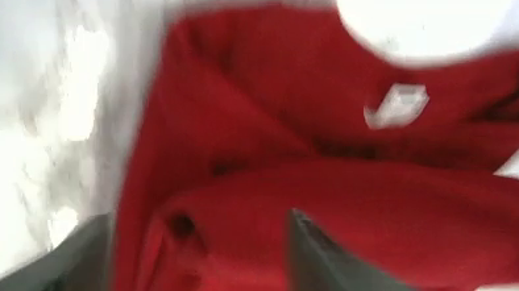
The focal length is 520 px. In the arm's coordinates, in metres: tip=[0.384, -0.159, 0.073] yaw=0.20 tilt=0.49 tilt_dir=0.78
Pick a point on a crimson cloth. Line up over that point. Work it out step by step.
Crimson cloth: at (254, 131)
Where the gripper would land: (139, 134)
Gap right in the picture ≈ 0.044 m
Gap up in the picture ≈ -0.005 m
Picture right, in the arm's axes = (cos(yaw), sin(yaw)) = (cos(0.20), sin(0.20)) = (0.980, 0.199)
Picture up, in the arm's axes = (-sin(yaw), cos(yaw)) = (-0.199, 0.980)
Move = gap right × picture right + gap up × picture up = 0.044 × (0.980, 0.199) + (-0.005) × (-0.199, 0.980) = (0.044, 0.004) m
New position = tip + move = (0.384, -0.159) + (0.044, 0.004) = (0.428, -0.155) m
Distance to move = √(0.044² + 0.004²) = 0.044 m
Lined up to begin with (within 0.02 m)? 0.044 ≥ 0.02, so no
